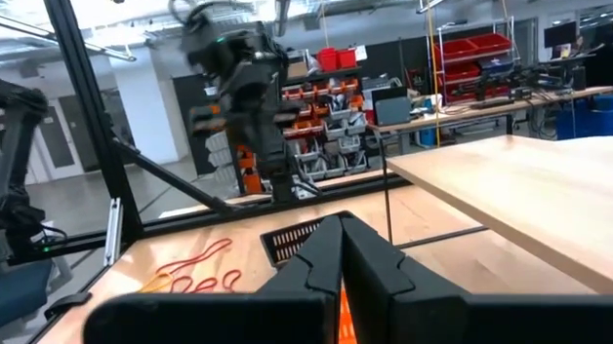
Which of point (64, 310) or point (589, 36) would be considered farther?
point (589, 36)

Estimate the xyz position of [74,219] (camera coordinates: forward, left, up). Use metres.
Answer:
(3.026, 2.223, -0.459)

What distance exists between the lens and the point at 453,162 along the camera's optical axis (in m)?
0.372

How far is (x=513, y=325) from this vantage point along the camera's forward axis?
0.034 metres

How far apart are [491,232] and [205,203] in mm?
578

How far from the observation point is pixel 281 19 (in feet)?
11.536

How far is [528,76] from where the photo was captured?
232.4 centimetres

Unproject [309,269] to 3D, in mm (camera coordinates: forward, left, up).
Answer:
(67, -1, -21)

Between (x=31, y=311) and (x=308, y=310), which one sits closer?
(x=308, y=310)

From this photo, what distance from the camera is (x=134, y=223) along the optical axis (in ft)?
2.337

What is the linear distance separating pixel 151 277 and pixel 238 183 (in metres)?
2.046

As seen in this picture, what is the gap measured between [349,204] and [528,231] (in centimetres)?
49.9

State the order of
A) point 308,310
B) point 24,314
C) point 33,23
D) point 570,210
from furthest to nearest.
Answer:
1. point 33,23
2. point 24,314
3. point 570,210
4. point 308,310

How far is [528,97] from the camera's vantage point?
215.7cm

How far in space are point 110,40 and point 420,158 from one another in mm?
4129

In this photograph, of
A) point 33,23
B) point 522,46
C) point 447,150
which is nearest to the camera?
point 447,150

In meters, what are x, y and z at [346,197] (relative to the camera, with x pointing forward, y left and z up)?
(0.739, -0.092, -0.059)

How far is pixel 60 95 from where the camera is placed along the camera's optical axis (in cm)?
334.8

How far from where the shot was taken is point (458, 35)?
3655 millimetres

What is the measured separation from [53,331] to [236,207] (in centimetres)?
38.6

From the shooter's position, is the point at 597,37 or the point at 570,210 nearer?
the point at 570,210

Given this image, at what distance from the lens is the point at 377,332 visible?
0.214ft

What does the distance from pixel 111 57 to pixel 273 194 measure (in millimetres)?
3721
